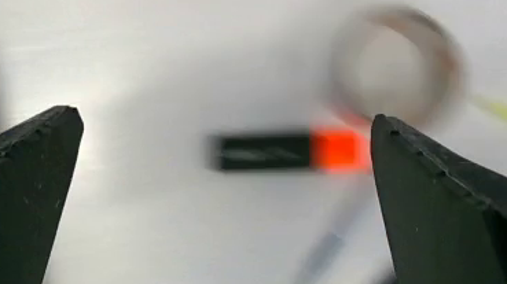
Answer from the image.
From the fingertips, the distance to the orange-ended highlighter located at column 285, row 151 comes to 221mm.
